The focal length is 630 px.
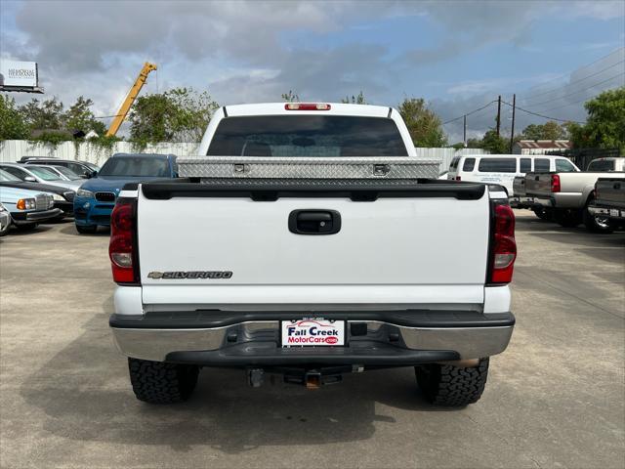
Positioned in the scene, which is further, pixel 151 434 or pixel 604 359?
pixel 604 359

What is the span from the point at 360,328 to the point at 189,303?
0.90 metres

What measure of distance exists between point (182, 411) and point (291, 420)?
2.41 ft

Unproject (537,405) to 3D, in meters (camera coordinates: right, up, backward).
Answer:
(1.52, -1.15, -4.25)

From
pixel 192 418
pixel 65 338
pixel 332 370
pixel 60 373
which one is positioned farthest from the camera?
pixel 65 338

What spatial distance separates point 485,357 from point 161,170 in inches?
454

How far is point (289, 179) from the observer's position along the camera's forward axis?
4.37 m

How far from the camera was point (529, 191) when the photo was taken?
16641mm

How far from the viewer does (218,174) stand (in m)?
4.13

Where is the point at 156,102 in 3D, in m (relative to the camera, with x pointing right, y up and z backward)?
(-11.99, 10.19, -48.34)

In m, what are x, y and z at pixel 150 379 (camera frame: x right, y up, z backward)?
(-1.02, -0.91, -3.96)

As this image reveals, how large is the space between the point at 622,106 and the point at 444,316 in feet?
184

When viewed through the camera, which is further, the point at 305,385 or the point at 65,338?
the point at 65,338

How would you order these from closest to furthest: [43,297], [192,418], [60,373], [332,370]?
1. [332,370]
2. [192,418]
3. [60,373]
4. [43,297]

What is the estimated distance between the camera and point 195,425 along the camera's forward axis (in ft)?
12.8

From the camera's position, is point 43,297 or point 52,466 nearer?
point 52,466

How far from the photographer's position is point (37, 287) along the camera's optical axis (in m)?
8.09

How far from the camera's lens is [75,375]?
478 cm

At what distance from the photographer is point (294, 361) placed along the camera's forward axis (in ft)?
10.5

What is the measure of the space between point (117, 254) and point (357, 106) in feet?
9.73

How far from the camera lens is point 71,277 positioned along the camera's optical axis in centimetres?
883

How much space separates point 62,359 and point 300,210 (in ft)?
9.88

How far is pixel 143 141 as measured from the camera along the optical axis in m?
35.6
